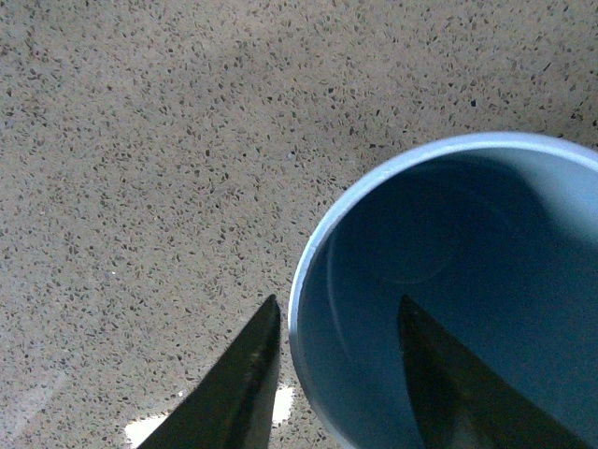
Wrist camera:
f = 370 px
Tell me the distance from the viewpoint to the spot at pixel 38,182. approximately 19.2 cm
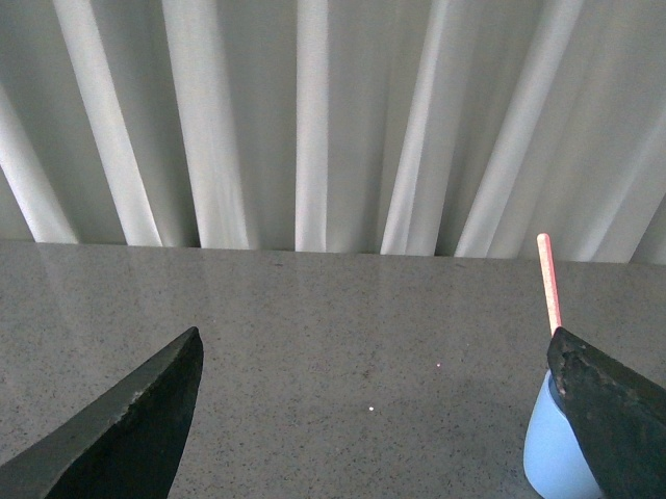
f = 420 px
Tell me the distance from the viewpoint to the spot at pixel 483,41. approximately 50.2 cm
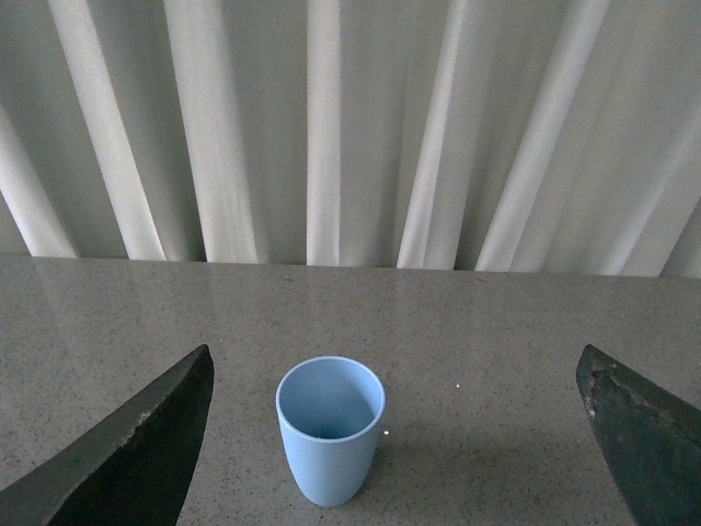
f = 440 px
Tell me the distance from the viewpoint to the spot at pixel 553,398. approximately 45.8 cm
